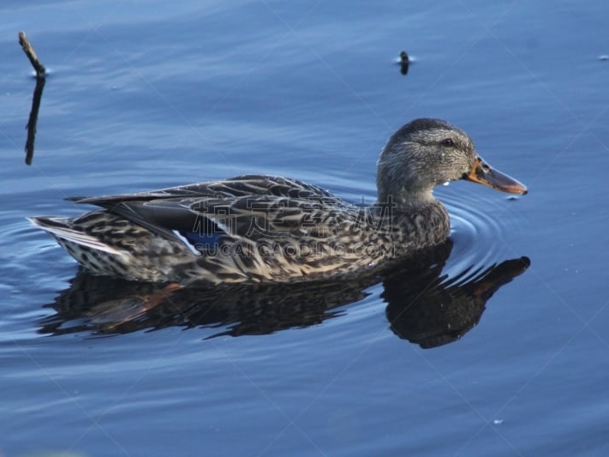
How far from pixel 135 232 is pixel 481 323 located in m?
3.06

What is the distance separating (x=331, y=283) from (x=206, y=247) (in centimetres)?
110

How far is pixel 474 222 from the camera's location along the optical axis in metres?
10.2

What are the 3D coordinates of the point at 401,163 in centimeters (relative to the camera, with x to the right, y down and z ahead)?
(90, -61, 1008)

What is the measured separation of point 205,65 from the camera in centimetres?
1193

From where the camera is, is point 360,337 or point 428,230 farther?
point 428,230

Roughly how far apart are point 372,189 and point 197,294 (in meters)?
2.49

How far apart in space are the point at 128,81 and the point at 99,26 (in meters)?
1.14

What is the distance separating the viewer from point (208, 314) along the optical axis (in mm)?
8555

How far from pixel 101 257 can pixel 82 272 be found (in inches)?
15.1

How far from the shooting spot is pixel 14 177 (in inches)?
415

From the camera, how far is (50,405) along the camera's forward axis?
23.0ft

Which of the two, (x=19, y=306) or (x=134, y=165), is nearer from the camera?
(x=19, y=306)

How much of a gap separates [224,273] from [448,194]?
281 centimetres

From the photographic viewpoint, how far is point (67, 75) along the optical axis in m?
11.8

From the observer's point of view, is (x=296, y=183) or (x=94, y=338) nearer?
(x=94, y=338)

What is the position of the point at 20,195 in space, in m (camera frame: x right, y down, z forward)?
(-2.71, -0.32, 10.31)

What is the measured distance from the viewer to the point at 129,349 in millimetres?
7878

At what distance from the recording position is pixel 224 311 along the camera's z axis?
8.60m

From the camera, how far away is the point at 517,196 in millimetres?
10302

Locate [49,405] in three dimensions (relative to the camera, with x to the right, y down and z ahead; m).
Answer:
(-1.66, 1.14, 7.01)
